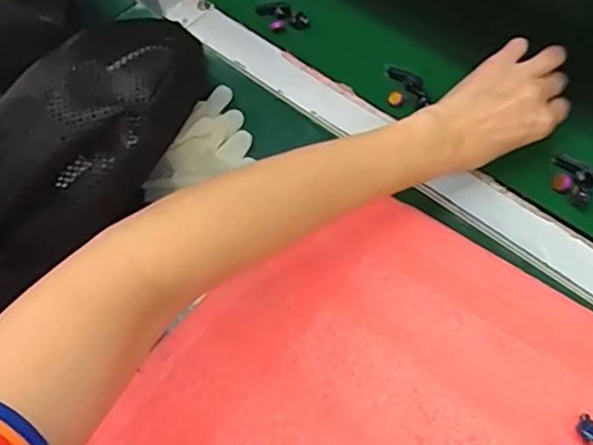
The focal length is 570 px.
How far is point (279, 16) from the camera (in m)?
0.532
